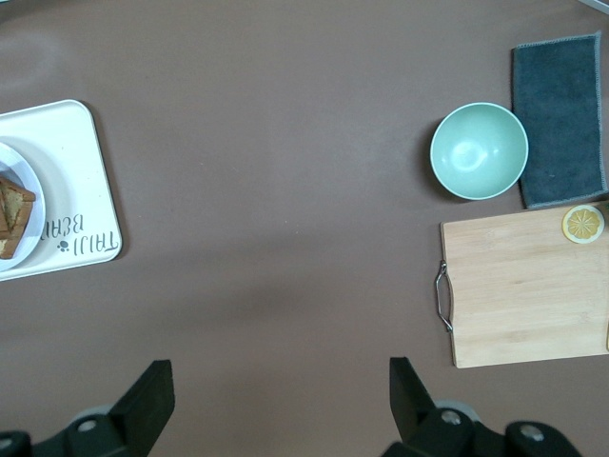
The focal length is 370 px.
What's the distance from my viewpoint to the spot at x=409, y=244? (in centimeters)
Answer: The depth is 58.2 cm.
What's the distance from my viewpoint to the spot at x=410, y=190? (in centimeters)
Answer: The depth is 57.4 cm.
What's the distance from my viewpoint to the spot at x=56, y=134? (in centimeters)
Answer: The depth is 59.5 cm.
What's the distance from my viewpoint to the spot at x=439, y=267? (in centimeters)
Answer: The depth is 58.2 cm.
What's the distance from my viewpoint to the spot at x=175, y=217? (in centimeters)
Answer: The depth is 60.0 cm.
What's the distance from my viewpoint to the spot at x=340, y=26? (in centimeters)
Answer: The depth is 55.4 cm.
